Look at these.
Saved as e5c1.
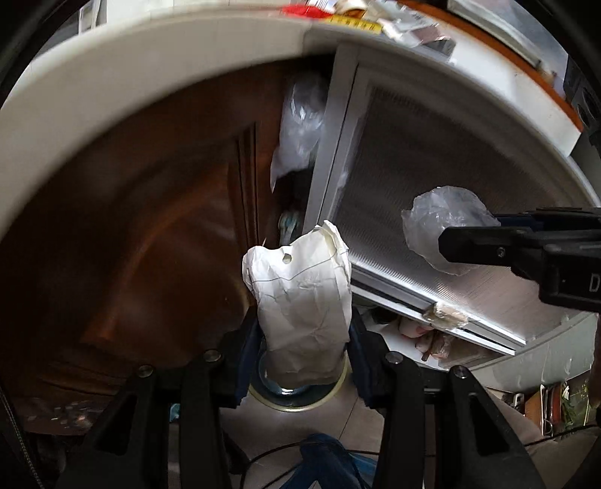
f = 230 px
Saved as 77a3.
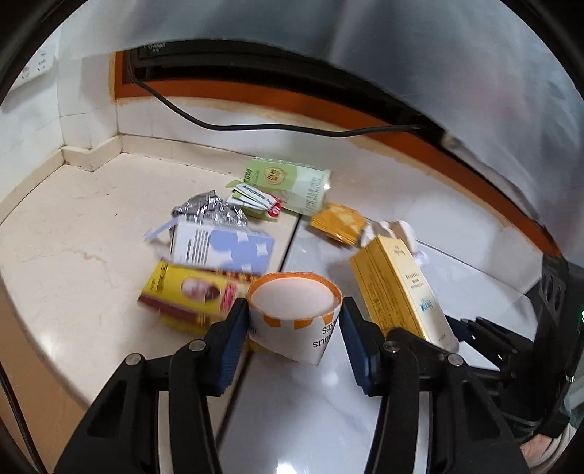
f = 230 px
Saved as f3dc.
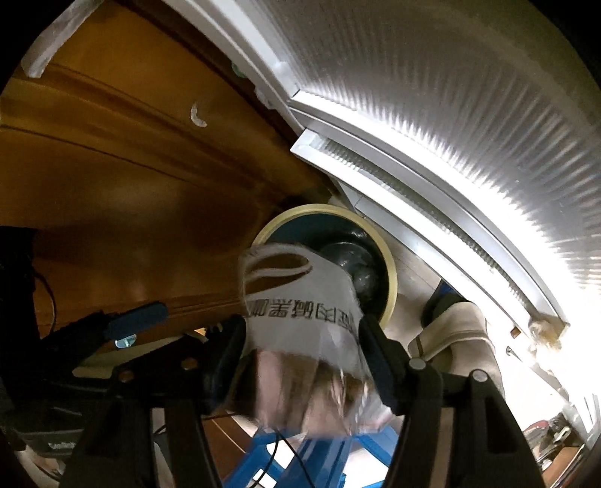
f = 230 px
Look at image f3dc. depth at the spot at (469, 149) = 7.3 cm
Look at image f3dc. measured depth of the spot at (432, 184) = 10.8 cm
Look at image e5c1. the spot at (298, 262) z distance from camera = 10.3 cm
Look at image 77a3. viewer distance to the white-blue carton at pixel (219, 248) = 17.4 cm
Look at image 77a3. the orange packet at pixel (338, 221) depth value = 25.3 cm
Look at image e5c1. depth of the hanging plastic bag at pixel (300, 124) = 20.1 cm
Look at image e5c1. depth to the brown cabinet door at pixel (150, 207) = 11.8 cm
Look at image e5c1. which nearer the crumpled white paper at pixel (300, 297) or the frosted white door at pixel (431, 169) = the crumpled white paper
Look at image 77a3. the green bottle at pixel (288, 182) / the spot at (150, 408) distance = 24.7 cm
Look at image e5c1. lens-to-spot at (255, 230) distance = 31.0 cm
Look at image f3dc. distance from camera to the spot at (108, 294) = 19.2 cm
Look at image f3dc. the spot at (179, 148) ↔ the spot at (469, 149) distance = 21.0 cm
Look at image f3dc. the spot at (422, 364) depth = 7.5 cm
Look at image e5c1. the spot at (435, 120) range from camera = 16.3 cm
